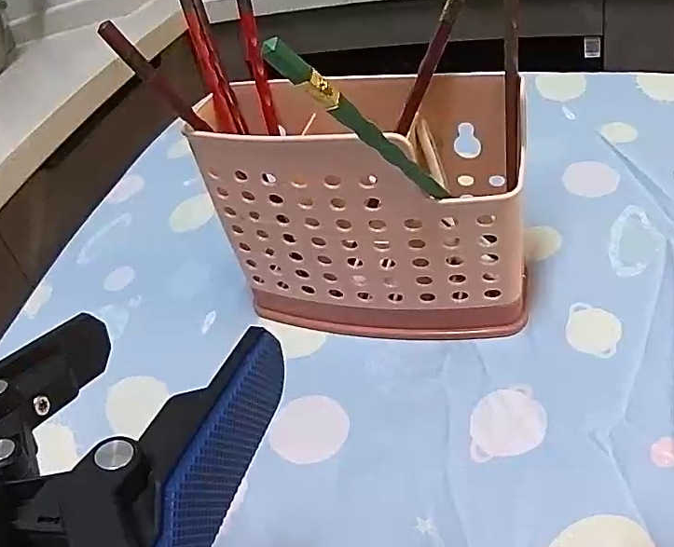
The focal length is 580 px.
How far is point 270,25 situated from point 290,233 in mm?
666

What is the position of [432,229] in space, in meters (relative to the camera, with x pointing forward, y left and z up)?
(0.297, -0.049, 0.023)

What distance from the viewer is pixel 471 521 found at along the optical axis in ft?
0.87

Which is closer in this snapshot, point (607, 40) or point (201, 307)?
point (201, 307)

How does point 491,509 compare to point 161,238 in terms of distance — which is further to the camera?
point 161,238

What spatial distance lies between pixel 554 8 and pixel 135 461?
2.773ft

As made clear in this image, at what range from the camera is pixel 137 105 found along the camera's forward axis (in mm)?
820

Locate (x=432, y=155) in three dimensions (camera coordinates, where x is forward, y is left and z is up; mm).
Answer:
(316, -53, 66)

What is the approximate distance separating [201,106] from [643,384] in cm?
30.1

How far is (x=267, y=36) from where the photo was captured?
0.89 meters

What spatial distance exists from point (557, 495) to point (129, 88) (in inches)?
30.50

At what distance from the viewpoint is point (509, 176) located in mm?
302

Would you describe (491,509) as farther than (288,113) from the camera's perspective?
No

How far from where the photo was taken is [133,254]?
0.49 meters

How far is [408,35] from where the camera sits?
82.9 centimetres

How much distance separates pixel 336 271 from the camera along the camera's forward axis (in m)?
0.34

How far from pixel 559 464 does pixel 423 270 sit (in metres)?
0.13

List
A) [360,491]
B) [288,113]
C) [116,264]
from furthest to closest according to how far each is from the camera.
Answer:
[116,264] > [288,113] > [360,491]

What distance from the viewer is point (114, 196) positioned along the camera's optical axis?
1.873ft

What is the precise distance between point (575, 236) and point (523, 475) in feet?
0.61

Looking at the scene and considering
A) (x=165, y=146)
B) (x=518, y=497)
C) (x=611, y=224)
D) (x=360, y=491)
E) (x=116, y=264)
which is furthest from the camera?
(x=165, y=146)

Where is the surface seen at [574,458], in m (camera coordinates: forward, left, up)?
(0.270, -0.116, -0.100)

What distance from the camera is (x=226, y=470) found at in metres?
0.09
